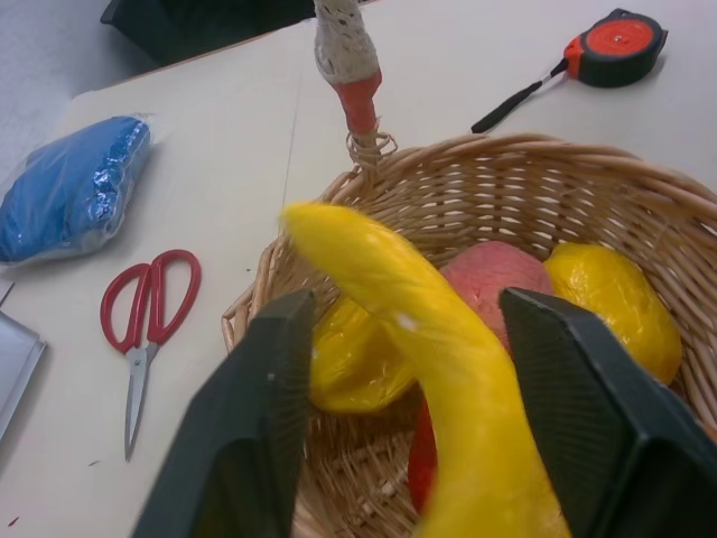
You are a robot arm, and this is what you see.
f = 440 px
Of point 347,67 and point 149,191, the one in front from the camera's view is point 347,67.
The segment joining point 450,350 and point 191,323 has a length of 0.238 meters.
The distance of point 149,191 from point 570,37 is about 0.424 meters.
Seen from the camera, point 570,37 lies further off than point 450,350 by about 0.246 meters.
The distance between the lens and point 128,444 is 0.277 meters.
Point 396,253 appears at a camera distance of 0.161 meters.
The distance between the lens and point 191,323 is 0.323 meters.
